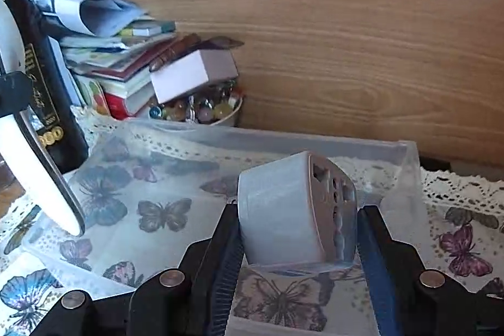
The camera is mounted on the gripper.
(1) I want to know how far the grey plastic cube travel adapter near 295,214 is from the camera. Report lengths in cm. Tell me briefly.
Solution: 9.9 centimetres, roughly.
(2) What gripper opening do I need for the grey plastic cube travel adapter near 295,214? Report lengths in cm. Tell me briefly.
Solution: The grey plastic cube travel adapter near 295,214: about 4.0 centimetres.
